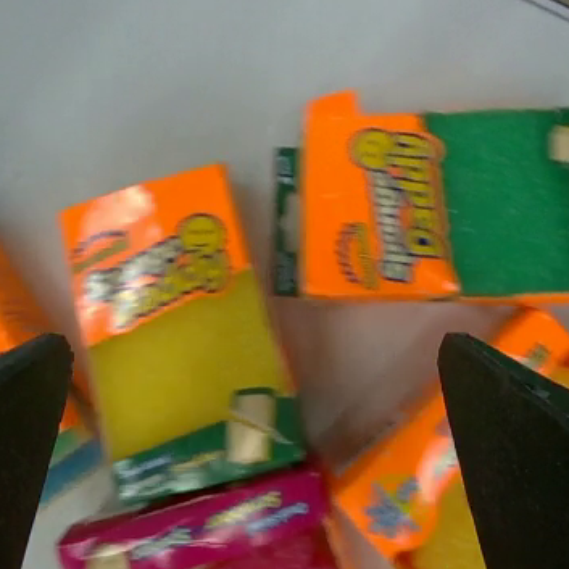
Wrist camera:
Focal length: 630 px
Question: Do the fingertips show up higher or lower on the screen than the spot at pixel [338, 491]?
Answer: higher

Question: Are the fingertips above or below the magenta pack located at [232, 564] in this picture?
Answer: above

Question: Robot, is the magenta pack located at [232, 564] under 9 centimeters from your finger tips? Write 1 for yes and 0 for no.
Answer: 0

